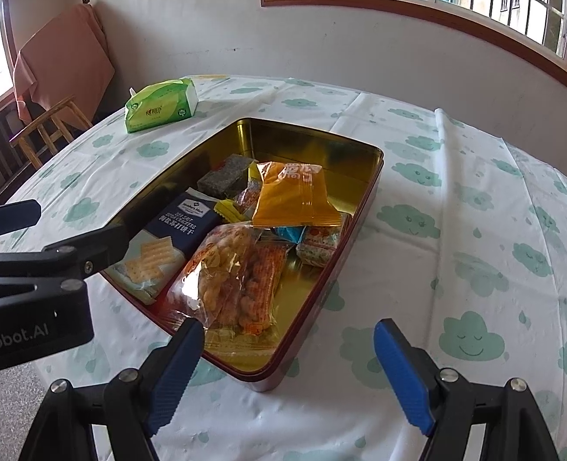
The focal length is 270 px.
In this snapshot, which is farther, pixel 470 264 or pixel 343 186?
pixel 343 186

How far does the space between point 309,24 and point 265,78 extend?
2.247 feet

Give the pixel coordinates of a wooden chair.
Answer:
(43, 121)

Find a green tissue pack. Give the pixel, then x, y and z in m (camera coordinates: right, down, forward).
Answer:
[160, 105], at (-0.220, -0.226, 0.405)

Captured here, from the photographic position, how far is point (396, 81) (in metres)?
0.953

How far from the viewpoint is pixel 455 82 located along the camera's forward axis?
0.815 meters

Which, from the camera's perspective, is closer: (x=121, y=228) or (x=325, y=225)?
(x=121, y=228)

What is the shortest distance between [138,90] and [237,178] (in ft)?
6.987

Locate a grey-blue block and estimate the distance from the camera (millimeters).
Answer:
(226,177), 254 millimeters

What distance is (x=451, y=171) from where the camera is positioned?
0.300 metres

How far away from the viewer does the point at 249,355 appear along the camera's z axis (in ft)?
0.487

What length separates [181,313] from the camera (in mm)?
163

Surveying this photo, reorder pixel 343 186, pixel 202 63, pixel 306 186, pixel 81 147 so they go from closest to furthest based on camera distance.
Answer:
pixel 306 186 → pixel 343 186 → pixel 81 147 → pixel 202 63

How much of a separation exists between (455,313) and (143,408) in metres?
0.218

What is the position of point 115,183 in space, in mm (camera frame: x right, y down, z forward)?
(-234, -68, 315)

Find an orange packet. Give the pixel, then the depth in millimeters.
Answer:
(293, 199), 195 millimeters

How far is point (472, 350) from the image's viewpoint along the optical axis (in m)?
0.153

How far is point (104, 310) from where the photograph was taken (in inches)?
7.42

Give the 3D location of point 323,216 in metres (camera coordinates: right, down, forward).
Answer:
(0.030, -0.011, 0.197)

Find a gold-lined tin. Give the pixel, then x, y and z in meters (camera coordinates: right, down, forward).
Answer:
(319, 139), at (0.038, -0.099, 0.276)

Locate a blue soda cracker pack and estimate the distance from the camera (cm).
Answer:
(171,234), 20.4 cm

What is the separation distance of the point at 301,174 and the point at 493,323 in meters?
0.206

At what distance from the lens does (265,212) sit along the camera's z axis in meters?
0.195
